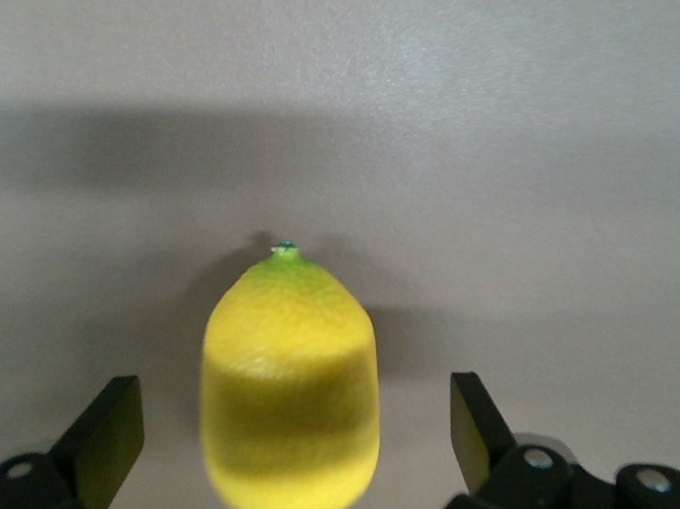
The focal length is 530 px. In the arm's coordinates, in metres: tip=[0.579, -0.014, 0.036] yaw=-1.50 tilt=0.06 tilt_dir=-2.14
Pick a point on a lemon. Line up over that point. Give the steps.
Lemon: pixel (291, 397)
Where the gripper would land: (297, 380)
Gap right in the image: about -0.001 m
Gap up in the image: about 0.007 m, ignoring height (the point only appears below the landing spot because of the viewpoint)
Image right, in the arm's axes = (cos(yaw), sin(yaw)) = (cos(-1.50), sin(-1.50)) = (0.071, -0.997)
Image up, in the arm's axes = (-sin(yaw), cos(yaw)) = (0.997, 0.071)
Move = gap right * image right + gap up * image up = -0.001 * (0.071, -0.997) + 0.007 * (0.997, 0.071) = (0.007, 0.001) m
Target = tip + move = (0.579, -0.014) + (0.007, 0.001) = (0.586, -0.013) m
Length of the move = sqrt(0.007^2 + 0.001^2) = 0.007 m
Lined up before the move (within 0.02 m)? 0.007 < 0.02, so yes
